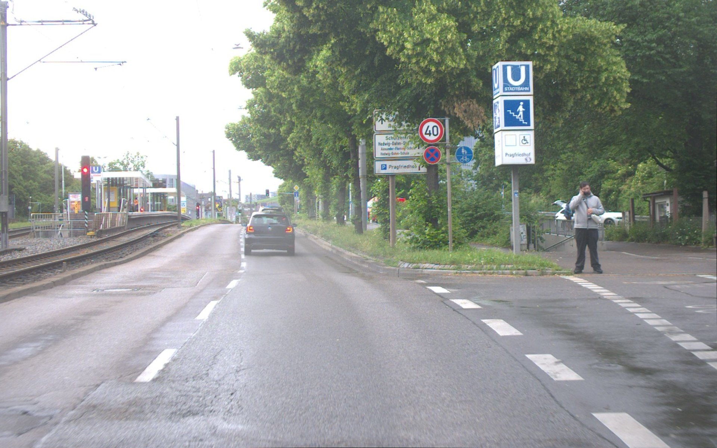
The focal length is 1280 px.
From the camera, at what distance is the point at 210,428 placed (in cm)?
841

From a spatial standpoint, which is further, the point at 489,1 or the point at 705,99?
the point at 705,99

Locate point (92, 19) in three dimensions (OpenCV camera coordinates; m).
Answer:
(-8.36, -6.31, 40.65)

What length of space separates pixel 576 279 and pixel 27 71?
2317 cm

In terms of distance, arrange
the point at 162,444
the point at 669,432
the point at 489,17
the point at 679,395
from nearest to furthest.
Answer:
the point at 162,444
the point at 669,432
the point at 679,395
the point at 489,17

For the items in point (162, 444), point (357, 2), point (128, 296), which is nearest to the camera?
point (162, 444)

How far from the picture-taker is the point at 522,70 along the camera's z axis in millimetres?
26706

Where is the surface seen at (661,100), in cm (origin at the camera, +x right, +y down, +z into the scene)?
(1242, -480, 5196)

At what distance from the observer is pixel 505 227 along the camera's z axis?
47942 mm

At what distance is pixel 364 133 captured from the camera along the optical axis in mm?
54176

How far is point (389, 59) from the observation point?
32.7 meters

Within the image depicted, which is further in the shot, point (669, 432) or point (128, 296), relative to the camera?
point (128, 296)

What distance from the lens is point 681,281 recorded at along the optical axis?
2188cm

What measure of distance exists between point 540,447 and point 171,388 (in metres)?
3.38

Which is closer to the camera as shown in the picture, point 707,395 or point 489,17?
point 707,395

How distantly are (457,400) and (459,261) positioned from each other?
17.1 metres

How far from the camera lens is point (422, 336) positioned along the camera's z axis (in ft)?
45.4

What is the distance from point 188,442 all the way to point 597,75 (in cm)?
2473

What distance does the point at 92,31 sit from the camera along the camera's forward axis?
1598 inches

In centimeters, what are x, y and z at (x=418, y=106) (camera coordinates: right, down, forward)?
(161, -287, 3276)

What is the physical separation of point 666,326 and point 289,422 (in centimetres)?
678

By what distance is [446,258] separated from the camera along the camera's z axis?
27180mm

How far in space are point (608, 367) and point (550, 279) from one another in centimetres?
1145
